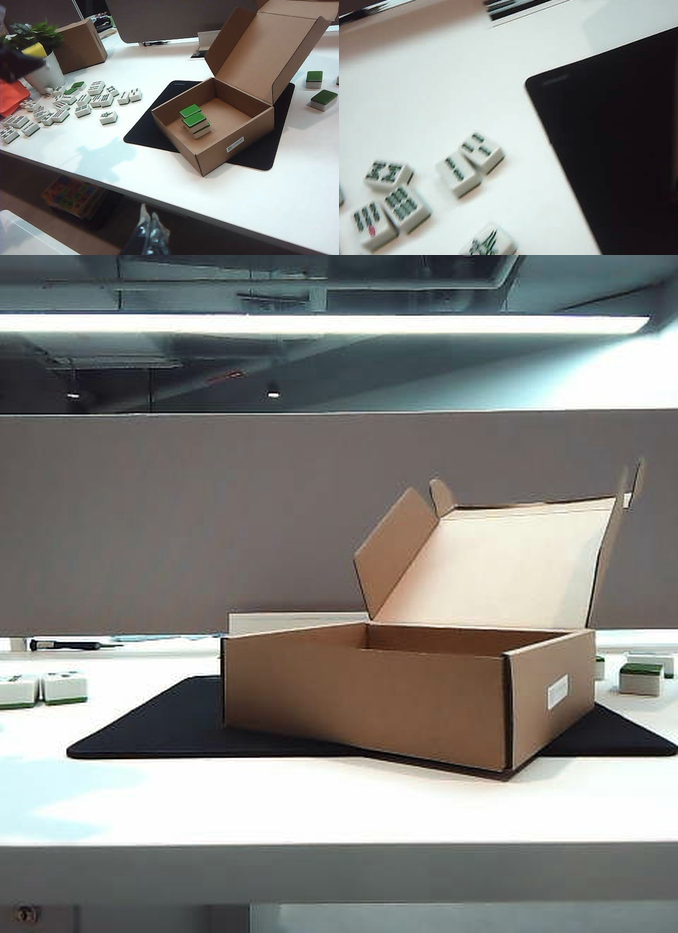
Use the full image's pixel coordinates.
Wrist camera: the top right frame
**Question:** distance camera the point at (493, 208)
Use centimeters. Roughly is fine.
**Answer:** Approximately 37 centimeters.

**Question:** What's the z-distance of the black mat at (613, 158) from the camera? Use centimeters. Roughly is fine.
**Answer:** Maybe 38 centimeters.

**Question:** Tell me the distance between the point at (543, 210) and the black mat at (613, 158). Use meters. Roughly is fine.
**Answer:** About 0.10 meters apart.

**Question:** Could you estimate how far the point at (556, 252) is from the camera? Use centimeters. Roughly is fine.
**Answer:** Its depth is about 33 centimeters.

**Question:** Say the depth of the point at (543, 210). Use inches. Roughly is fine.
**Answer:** It's 14 inches away.

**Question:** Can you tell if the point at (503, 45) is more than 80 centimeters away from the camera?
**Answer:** nope

